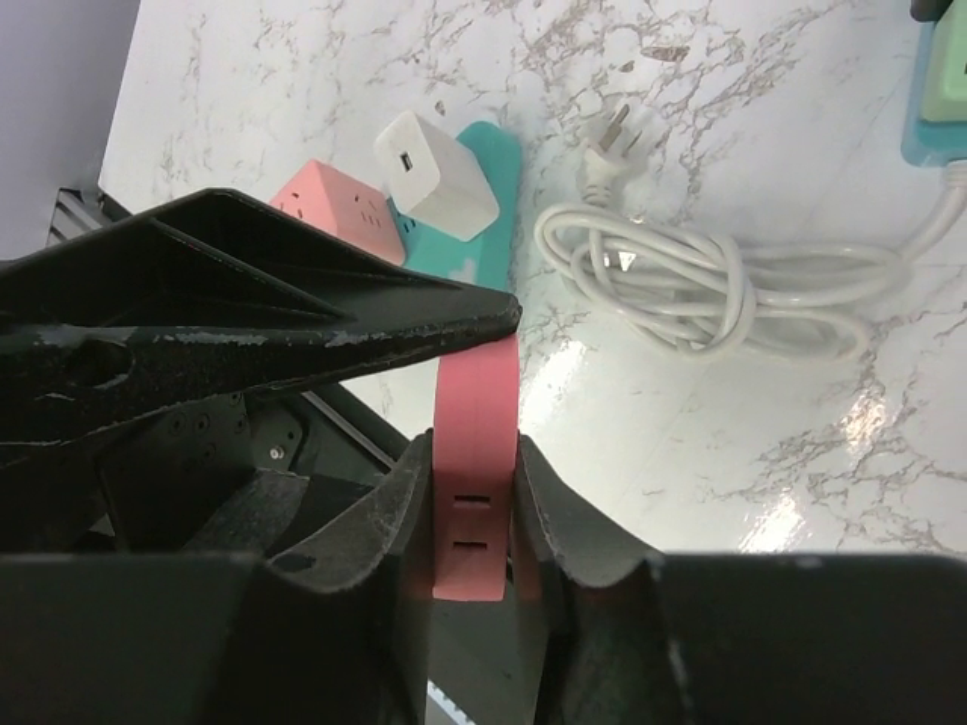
Could you tell me whether the adapter located at [434, 177] would fit into a gap 1 inch wide?

Nope.

Between the pink plug located at [324, 197] and the adapter located at [434, 177], how far is it, in inches?

Around 3.1 inches, point to point.

